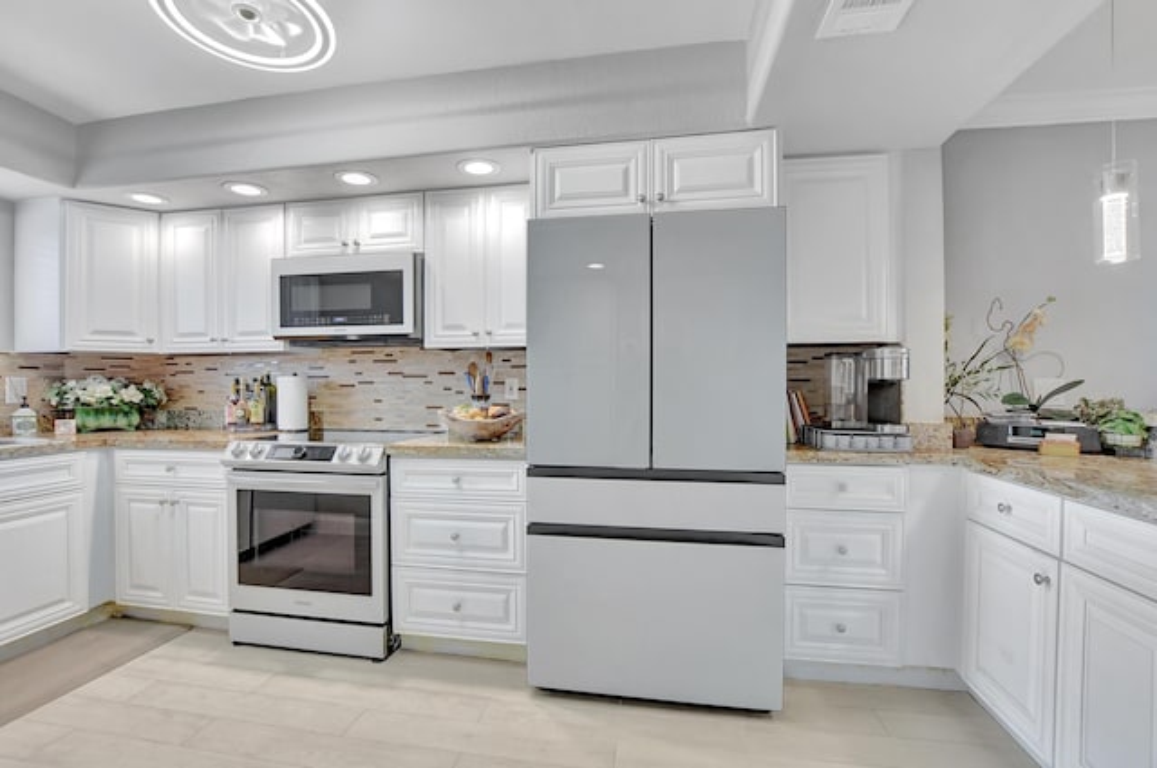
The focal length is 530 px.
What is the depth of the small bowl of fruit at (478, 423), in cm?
242.4
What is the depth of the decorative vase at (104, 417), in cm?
295.9
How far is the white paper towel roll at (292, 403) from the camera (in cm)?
290.6
